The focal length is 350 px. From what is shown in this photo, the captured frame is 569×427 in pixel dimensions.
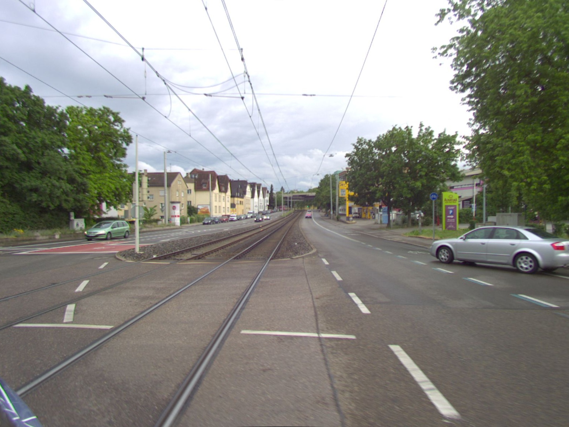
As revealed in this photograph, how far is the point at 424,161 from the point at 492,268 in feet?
108

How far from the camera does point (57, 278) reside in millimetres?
8506

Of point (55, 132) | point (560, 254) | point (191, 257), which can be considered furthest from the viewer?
point (55, 132)

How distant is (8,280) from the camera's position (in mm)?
8058

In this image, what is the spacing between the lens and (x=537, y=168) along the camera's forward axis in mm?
14056

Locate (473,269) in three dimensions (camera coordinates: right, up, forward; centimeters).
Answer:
(556, -160, 1046)

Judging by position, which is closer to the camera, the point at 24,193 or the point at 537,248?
the point at 537,248

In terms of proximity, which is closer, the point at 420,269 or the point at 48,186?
the point at 420,269

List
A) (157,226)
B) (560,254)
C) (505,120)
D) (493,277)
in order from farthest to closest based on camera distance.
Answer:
(157,226) → (505,120) → (560,254) → (493,277)

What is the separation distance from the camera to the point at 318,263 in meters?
11.2

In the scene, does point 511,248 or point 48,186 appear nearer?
point 511,248

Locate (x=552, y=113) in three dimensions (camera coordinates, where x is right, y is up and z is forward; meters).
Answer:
(10.79, 3.92, 14.39)

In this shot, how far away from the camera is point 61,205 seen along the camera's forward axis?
35.7 meters

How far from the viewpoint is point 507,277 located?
9182mm

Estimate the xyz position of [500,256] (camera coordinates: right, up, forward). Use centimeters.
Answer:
(685, -132, 1134)

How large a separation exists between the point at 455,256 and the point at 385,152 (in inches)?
1240

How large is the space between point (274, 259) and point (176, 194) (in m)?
71.4

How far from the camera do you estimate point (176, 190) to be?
7900 centimetres

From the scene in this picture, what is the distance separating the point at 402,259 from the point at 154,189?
232ft

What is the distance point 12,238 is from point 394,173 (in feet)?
123

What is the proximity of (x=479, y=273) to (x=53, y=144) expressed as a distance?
41074 millimetres

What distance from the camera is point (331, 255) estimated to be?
1359cm

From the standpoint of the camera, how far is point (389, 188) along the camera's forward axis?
4154cm
